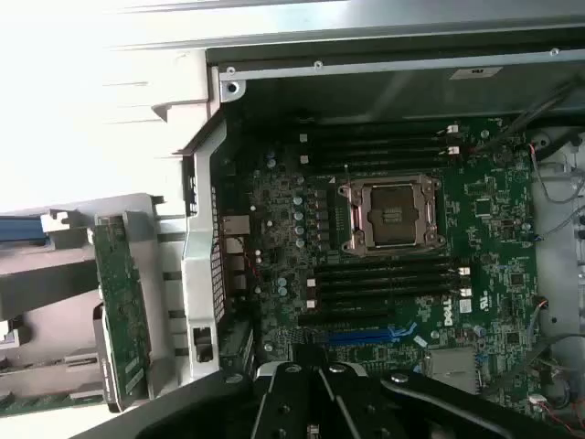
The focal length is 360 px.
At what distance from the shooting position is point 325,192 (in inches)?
13.84

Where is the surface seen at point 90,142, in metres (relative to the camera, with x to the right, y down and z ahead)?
(-0.209, -0.085, 0.372)

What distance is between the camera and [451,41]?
217mm

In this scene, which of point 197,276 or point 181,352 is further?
point 181,352

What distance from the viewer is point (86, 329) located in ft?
1.19

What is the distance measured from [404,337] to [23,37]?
1.636ft

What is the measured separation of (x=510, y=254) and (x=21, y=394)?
51.4cm

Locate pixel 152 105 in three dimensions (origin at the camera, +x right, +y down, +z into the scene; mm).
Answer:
(-82, -69, 210)

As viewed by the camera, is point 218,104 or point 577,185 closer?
point 218,104

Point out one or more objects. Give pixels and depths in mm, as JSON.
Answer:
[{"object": "open processor socket", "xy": [393, 215], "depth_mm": 355}, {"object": "card", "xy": [119, 302], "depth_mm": 310}]

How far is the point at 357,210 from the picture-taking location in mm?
353

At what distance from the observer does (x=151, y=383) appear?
33.5 centimetres

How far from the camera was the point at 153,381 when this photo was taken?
0.34m

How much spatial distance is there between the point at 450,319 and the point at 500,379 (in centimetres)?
7.8

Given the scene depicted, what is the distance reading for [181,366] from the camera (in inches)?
14.65

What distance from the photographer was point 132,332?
0.33m

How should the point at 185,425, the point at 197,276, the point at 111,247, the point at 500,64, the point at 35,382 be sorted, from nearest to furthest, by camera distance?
the point at 185,425
the point at 197,276
the point at 500,64
the point at 111,247
the point at 35,382

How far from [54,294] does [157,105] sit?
0.19 m
